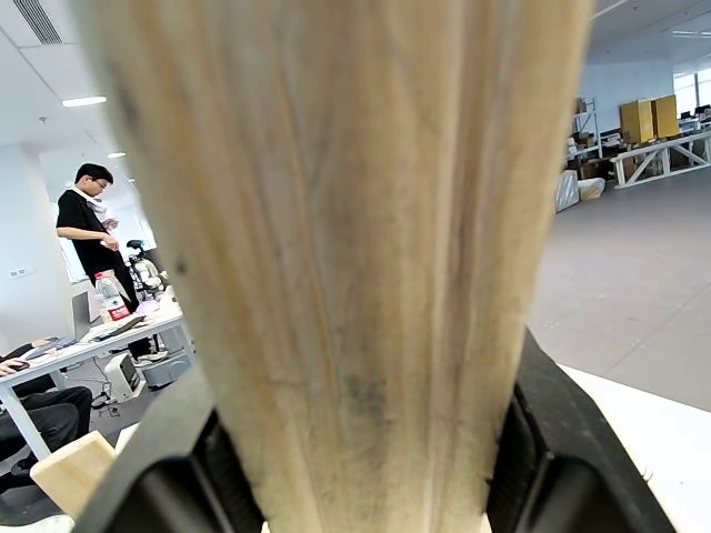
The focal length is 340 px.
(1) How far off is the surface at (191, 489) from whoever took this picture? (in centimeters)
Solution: 5.5
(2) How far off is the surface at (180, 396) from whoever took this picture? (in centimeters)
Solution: 6.3
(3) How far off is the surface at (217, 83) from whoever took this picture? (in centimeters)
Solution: 3.9
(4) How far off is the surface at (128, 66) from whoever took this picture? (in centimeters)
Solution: 3.8
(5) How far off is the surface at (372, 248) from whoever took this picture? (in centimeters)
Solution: 4.7
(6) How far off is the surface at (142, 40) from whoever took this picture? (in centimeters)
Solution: 3.7
